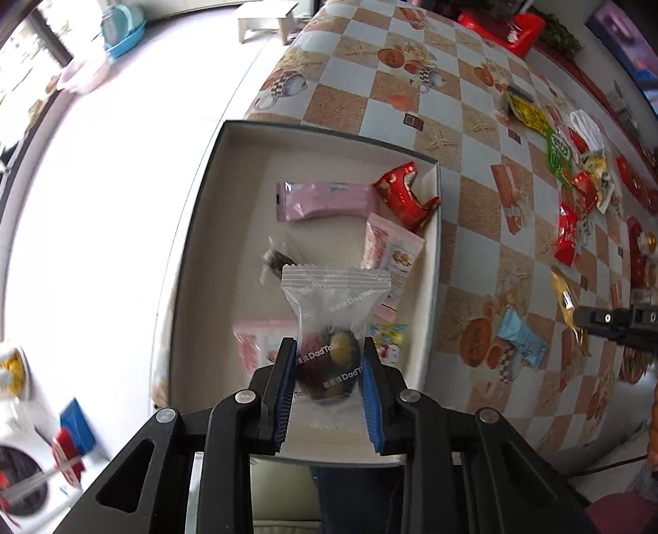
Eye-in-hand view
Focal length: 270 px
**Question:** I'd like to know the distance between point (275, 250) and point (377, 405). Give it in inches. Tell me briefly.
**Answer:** I get 6.7 in.

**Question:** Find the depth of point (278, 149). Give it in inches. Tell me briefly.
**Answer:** It's 9.6 in away.

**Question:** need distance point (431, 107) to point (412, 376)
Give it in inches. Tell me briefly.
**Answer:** Best guess: 12.4 in.

